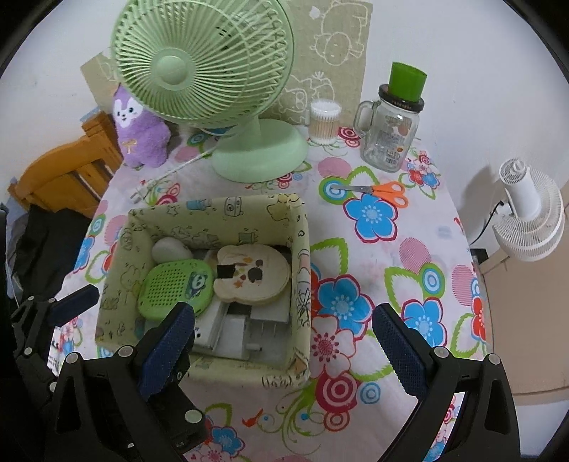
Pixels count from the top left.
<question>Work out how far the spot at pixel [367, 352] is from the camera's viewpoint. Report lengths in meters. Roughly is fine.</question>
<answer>0.21 meters from the camera.</answer>
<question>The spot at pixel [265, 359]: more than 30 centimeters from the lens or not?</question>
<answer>No.</answer>
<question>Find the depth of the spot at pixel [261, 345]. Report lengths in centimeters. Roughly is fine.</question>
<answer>It's 21 centimeters away.</answer>
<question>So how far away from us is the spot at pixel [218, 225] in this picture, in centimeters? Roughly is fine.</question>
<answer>Its depth is about 22 centimeters.</answer>
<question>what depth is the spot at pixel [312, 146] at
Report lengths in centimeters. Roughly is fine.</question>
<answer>It's 37 centimeters away.</answer>
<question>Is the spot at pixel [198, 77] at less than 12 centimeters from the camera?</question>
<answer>No.</answer>
